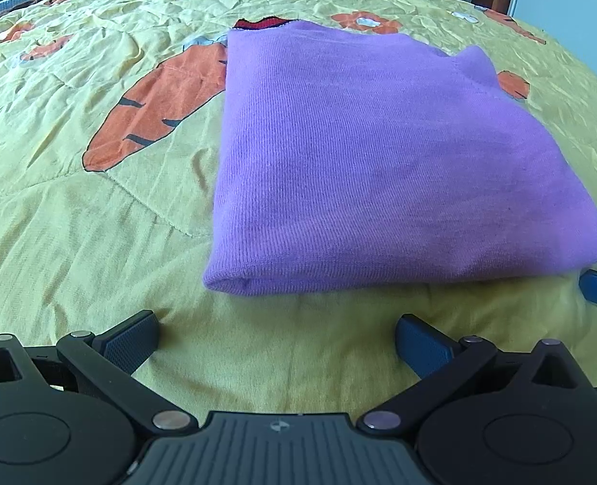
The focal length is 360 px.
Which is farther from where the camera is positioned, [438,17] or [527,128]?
[438,17]

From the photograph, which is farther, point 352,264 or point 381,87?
point 381,87

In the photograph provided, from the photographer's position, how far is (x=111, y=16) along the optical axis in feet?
1.350

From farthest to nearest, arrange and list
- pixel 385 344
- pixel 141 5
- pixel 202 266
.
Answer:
1. pixel 141 5
2. pixel 202 266
3. pixel 385 344

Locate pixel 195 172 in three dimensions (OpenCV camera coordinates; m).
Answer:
(-0.061, -0.042, 0.204)

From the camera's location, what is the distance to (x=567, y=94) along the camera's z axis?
0.353 m

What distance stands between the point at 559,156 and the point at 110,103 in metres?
0.340

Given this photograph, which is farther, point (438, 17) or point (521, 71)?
point (438, 17)

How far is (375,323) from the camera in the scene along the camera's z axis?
5.90 inches

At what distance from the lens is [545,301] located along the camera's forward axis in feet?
0.521

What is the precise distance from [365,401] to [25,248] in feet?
0.633

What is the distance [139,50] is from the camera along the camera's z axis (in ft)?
1.058

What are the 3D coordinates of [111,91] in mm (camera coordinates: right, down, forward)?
(-162, -132, 265)

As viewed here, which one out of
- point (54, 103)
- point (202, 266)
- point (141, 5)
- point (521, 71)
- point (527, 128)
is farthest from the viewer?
point (141, 5)

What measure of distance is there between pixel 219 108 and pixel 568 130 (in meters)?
0.347

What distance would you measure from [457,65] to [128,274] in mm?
290

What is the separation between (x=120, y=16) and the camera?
0.406 metres

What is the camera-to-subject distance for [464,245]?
16.1 centimetres

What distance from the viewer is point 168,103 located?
0.252m

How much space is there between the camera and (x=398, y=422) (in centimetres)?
6.0

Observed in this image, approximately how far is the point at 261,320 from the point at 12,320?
12.8 centimetres

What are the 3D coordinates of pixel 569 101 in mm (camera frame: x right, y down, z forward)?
(351, -175, 337)

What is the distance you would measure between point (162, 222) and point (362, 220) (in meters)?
0.102
